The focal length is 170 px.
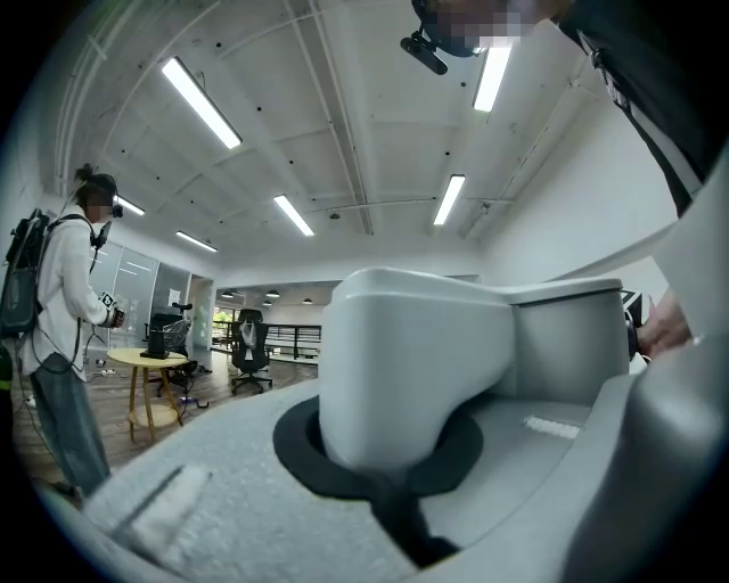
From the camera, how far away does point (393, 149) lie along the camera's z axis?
2.057 meters

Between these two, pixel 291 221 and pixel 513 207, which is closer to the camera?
pixel 513 207

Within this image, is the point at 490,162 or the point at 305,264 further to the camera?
the point at 305,264

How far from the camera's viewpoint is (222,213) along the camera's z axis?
329.1 centimetres

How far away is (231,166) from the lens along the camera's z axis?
2149mm

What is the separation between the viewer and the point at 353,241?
14.076 ft

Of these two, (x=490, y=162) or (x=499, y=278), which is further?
(x=499, y=278)

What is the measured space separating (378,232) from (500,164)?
2.955m

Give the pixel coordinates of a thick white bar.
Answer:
[415,366]

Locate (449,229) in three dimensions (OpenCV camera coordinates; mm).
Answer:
(2050, -1465, 3947)

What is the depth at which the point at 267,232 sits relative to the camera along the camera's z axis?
424.2cm

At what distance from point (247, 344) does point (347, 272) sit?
2777 mm

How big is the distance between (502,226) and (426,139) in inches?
89.73

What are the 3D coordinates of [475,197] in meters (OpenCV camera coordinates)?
(2.060, -1.724, 2.745)

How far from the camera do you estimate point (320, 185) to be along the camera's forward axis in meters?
2.854

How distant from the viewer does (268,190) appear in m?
2.857

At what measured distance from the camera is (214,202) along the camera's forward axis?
2.882m

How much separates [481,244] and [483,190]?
160.9 cm
